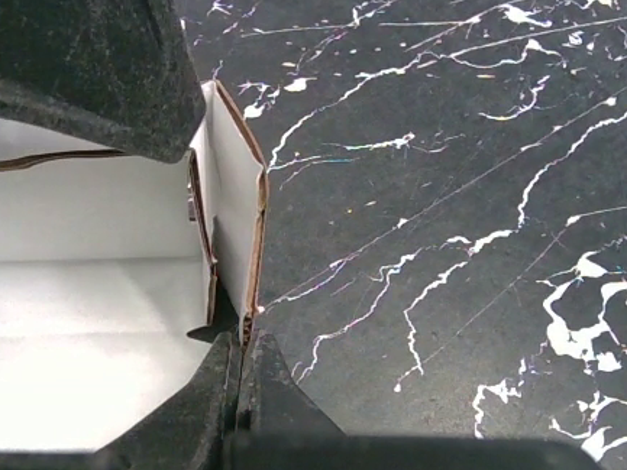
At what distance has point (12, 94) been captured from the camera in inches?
3.29

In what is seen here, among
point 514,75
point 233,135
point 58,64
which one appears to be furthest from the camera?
point 514,75

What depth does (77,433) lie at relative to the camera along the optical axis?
164 millimetres

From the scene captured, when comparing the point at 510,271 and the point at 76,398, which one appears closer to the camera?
the point at 76,398

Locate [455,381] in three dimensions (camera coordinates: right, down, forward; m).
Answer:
(0.043, 0.045, 0.191)

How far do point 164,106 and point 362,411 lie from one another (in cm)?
11.4

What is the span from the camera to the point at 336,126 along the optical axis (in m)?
0.236

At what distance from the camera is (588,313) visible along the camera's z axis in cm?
21.0

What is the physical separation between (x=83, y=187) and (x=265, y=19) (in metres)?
0.138

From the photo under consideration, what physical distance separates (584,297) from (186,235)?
133 millimetres

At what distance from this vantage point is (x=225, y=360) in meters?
0.120

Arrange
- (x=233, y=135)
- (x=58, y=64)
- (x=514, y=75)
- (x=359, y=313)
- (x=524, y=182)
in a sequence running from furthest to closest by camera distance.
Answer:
(x=514, y=75) > (x=524, y=182) > (x=359, y=313) > (x=233, y=135) > (x=58, y=64)

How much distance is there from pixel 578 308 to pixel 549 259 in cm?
1.9

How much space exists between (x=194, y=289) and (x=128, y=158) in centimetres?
5.7

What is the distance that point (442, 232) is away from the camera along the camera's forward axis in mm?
219

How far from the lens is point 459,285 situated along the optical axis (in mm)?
209

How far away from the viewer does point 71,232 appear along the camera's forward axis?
0.558 ft

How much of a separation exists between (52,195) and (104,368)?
5.2 centimetres

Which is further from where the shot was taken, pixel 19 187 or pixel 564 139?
pixel 564 139

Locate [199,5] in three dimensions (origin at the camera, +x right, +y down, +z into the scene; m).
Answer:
(-0.047, -0.094, 0.260)

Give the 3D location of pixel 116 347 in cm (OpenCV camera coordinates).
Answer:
(-5.8, 3.3, 17.8)

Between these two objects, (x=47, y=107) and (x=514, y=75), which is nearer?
(x=47, y=107)

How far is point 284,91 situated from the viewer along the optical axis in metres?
0.242
